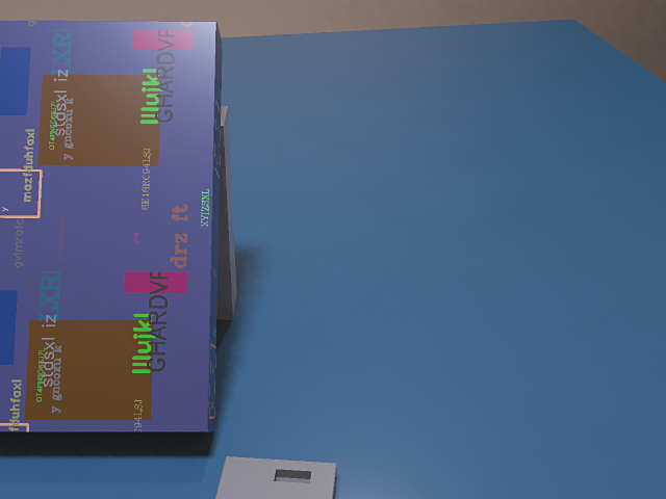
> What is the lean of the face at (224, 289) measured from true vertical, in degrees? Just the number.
0
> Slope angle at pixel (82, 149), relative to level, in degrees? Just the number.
51
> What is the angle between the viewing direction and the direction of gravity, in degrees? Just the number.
60
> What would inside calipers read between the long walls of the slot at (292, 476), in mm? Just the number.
9
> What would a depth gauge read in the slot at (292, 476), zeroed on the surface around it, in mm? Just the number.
6
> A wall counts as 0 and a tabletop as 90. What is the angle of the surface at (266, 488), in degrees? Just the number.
90
